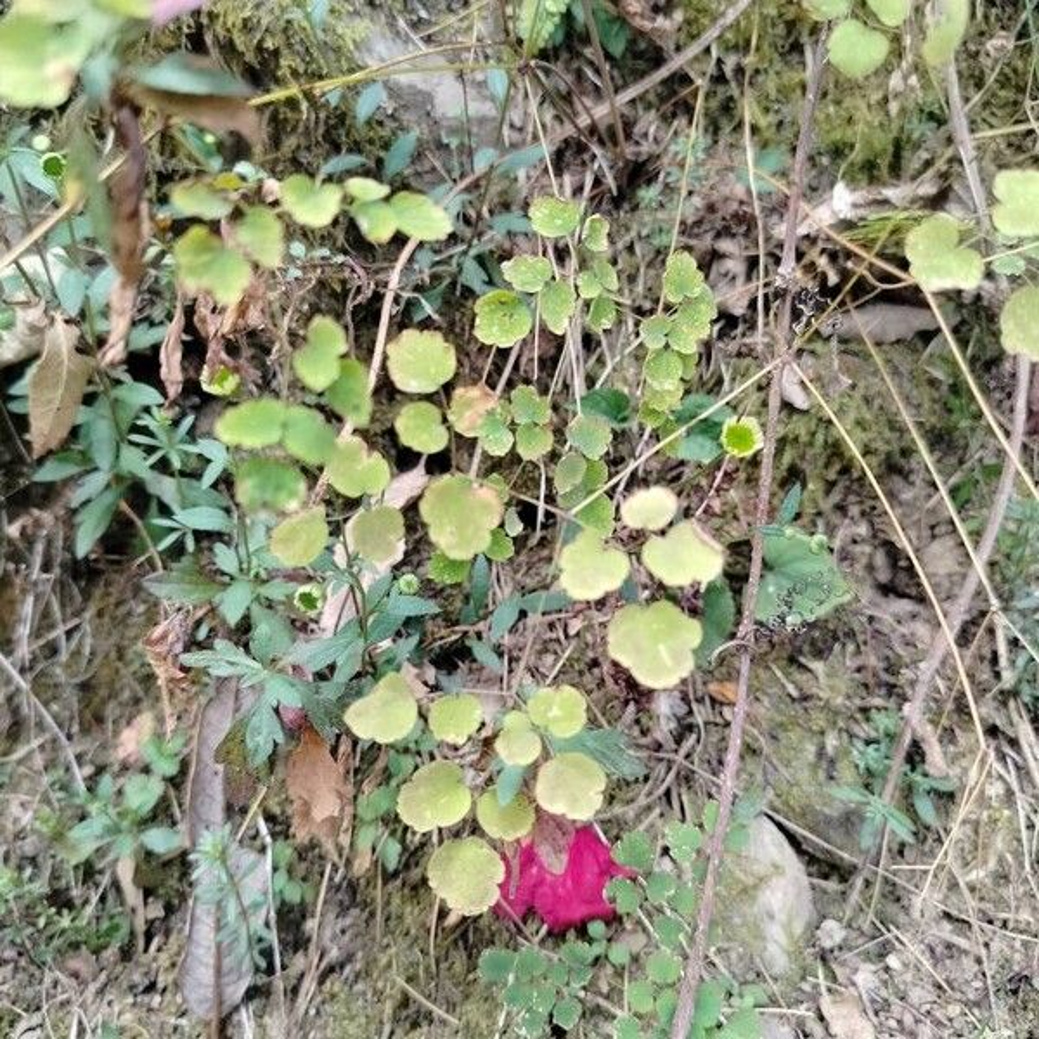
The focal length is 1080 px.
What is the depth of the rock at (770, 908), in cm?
39.6
